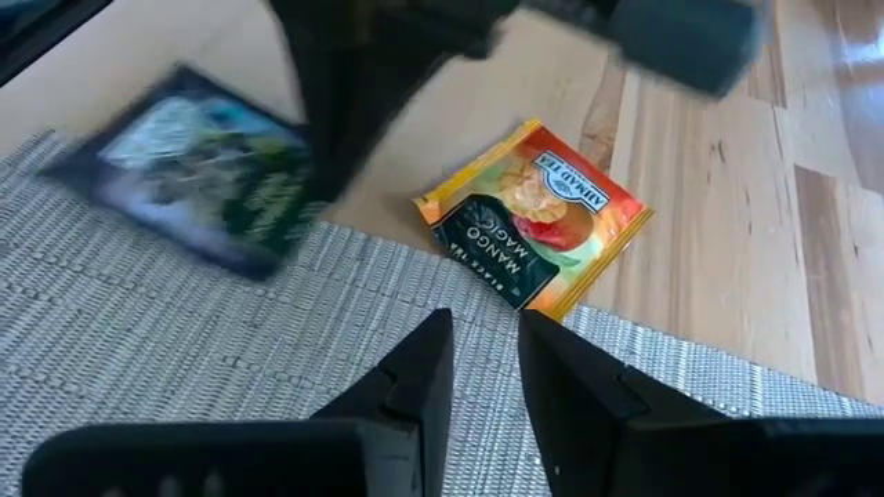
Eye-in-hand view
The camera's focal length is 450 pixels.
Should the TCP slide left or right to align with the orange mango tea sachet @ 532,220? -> Right.
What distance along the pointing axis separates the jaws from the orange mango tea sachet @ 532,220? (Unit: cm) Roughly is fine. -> 6 cm.
